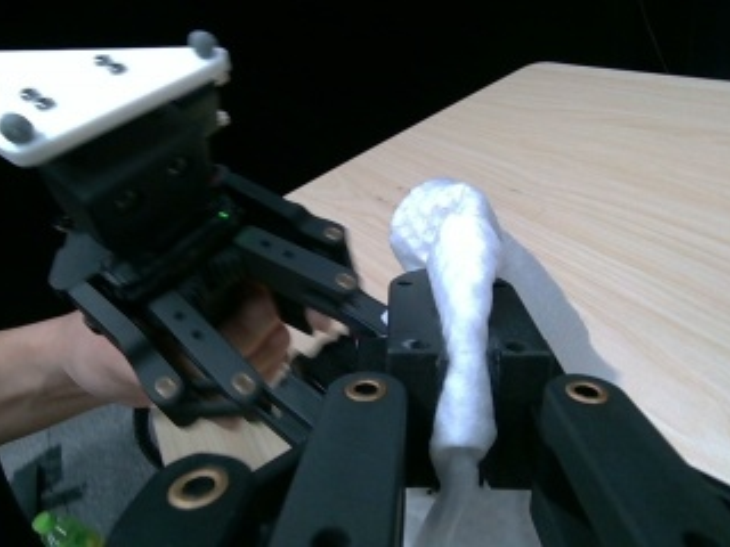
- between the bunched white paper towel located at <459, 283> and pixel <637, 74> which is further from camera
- pixel <637, 74>
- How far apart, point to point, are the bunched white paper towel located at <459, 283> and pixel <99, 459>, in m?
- 1.494 m
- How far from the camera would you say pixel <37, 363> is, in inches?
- 10.0 in
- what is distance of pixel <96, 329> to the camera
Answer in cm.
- 17.8 cm
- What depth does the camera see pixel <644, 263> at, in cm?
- 31.8 cm
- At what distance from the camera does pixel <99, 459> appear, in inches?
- 51.9 in
